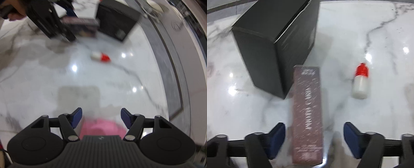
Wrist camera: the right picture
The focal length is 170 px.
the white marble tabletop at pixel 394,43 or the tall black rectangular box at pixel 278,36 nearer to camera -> The tall black rectangular box
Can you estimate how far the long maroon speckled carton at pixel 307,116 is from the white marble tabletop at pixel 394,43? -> 21.9 cm
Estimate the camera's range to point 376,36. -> 26.8 cm
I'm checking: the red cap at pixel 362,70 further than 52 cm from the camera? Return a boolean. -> False
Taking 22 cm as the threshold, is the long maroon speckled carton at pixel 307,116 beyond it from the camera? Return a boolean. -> False
